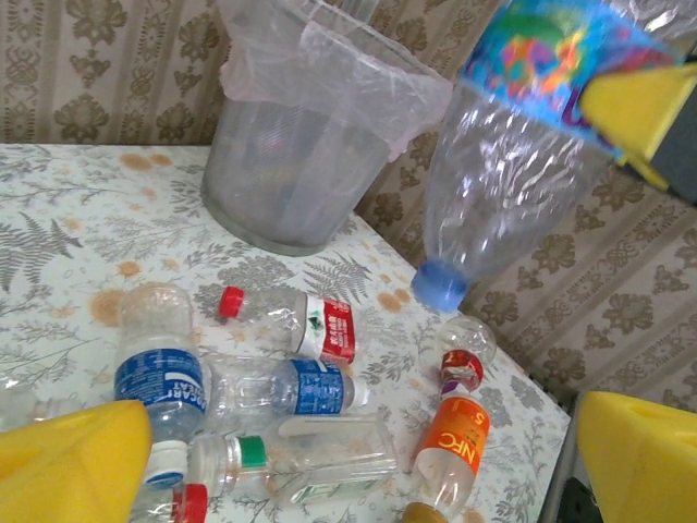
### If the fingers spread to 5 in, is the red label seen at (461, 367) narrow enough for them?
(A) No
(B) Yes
B

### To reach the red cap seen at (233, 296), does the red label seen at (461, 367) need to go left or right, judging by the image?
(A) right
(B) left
B

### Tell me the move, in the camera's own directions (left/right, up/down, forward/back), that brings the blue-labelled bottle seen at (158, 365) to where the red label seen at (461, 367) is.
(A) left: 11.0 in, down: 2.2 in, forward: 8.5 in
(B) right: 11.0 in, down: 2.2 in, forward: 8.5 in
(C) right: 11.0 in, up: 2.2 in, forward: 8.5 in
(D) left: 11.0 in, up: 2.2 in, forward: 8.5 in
B

